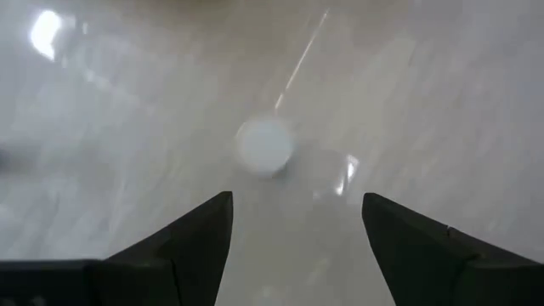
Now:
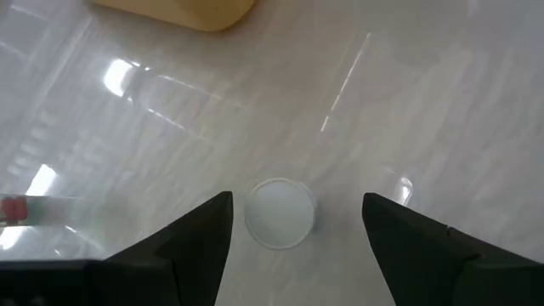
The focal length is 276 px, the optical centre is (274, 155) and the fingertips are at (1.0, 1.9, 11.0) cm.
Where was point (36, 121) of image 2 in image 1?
out of view
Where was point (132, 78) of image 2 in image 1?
[66, 36]
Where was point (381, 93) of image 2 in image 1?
[334, 69]
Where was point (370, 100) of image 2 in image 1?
[324, 75]
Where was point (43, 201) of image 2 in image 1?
[2, 152]
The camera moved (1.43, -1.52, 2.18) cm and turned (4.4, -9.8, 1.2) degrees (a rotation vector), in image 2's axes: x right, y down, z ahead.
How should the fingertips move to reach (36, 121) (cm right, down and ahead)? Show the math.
In image 1: out of view, so can't triangulate
Depth by eye ≈ 22.0 cm
Right of the camera ≈ -19.3 cm
Down from the camera ≈ -2.8 cm
Offset = (right, down, depth) − fingertips = (-19.3, -2.8, 22.0) − (1.0, 1.9, 11.0) = (-20.3, -4.7, 11.0) cm
Between the fingers? no
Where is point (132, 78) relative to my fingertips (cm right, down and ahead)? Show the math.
In image 1: (66, 36)
Lens distortion: small
With the camera's turn undone = (66, 36) rotated by (-4.4, 9.8, -1.2) degrees = (135, 74)
Parallax in y = 74 − 78 = -4 px, too small to triangulate
Depth by eye ≈ 20.8 cm
Right of the camera = (x − centre x) × depth / focal length = (132 − 274) × 20.8 / 276 = -10.7 cm
Down from the camera = (y − centre y) × depth / focal length = (78 − 155) × 20.8 / 276 = -5.8 cm
Offset = (right, down, depth) − fingertips = (-10.7, -5.8, 20.8) − (1.0, 1.9, 11.0) = (-11.7, -7.7, 9.8) cm
Between the fingers? no
